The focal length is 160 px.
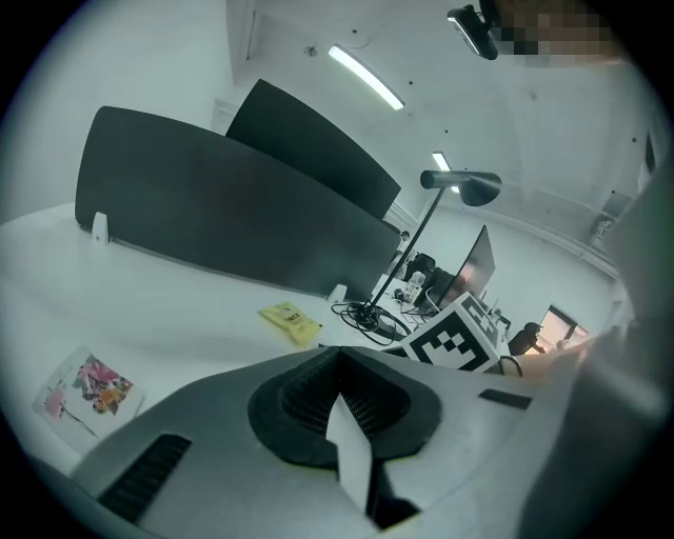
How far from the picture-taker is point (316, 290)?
0.403 metres

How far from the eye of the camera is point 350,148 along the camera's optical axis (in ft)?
1.388

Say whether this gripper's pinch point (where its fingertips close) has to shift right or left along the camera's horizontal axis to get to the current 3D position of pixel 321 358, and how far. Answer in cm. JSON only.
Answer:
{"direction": "left", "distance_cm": 1.8}

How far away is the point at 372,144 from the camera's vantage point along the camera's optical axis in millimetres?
2847

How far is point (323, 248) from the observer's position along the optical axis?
0.358 metres

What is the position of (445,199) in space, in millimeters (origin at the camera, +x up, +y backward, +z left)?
(1764, -3446, -2771)

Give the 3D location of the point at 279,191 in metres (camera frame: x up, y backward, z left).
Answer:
(0.141, -0.265, 0.107)

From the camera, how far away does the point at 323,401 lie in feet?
0.267

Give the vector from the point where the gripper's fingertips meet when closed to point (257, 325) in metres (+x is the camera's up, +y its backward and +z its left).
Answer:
(-0.039, -0.118, 0.136)

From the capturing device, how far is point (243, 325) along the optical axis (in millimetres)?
213

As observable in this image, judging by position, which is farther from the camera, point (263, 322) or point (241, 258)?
point (241, 258)

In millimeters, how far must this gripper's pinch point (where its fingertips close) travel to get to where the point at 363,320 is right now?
303

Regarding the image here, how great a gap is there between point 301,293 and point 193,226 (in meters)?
0.282

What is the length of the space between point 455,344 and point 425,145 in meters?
3.910

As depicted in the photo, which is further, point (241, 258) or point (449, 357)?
point (241, 258)

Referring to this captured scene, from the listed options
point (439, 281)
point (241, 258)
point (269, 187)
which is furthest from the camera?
point (439, 281)

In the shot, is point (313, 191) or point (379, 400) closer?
point (379, 400)

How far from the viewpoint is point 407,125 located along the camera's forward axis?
2.258 m

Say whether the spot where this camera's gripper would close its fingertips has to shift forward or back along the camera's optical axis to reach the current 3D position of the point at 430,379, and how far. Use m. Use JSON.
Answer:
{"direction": "back", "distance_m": 0.052}

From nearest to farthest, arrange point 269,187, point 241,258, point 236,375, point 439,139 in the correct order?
point 236,375 → point 269,187 → point 241,258 → point 439,139

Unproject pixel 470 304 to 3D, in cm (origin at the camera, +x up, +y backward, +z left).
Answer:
(-3.5, -12.3, -12.5)

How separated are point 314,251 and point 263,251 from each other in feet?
0.355

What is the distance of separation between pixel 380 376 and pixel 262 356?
17.9cm

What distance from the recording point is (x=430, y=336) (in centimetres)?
12.0

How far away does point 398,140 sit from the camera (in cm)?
273.1

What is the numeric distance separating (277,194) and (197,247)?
0.604 ft

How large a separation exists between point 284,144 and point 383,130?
3562 millimetres
